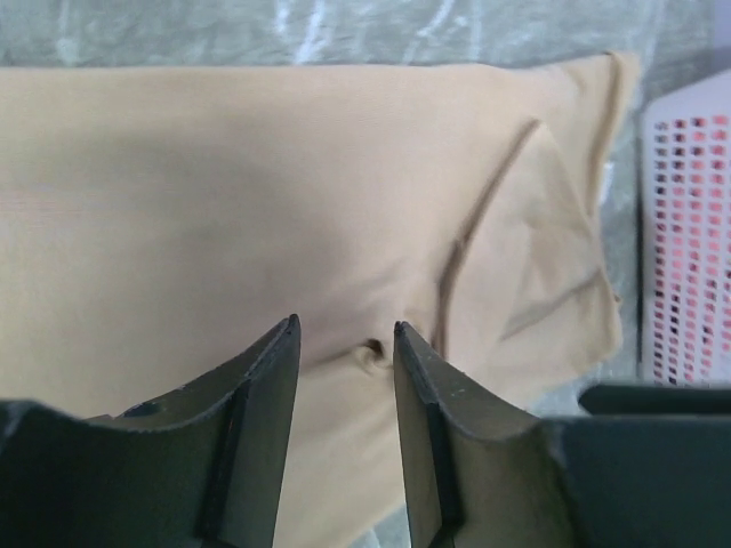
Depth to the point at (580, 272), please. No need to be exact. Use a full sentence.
The distance from the camera to the point at (580, 272) is 13 inches.

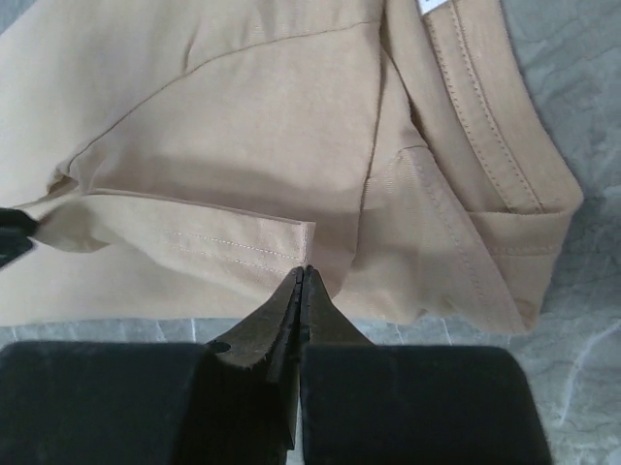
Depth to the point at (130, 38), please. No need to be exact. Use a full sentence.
The distance from the camera to the point at (130, 38) is 9 inches.

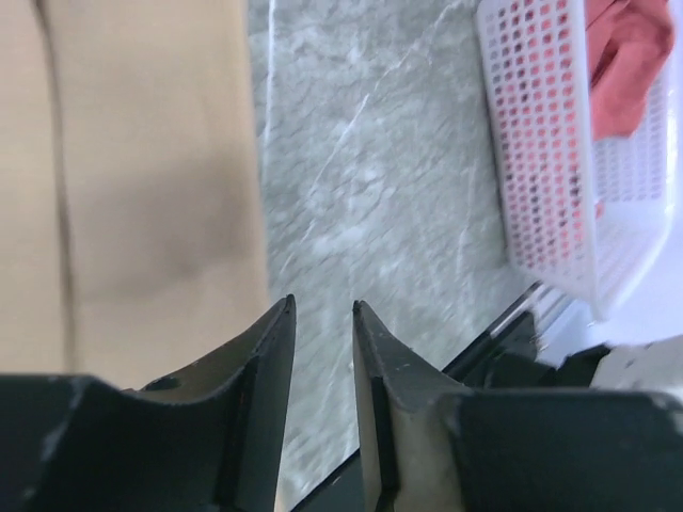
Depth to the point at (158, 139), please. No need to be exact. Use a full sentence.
The distance from the camera to the point at (158, 139) is 9 inches.

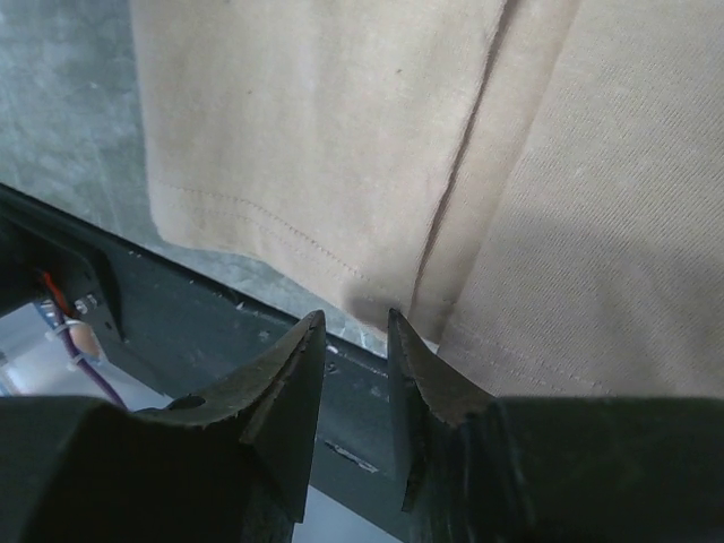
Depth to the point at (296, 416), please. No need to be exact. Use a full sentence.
The distance from the camera to the point at (296, 416) is 4 inches.

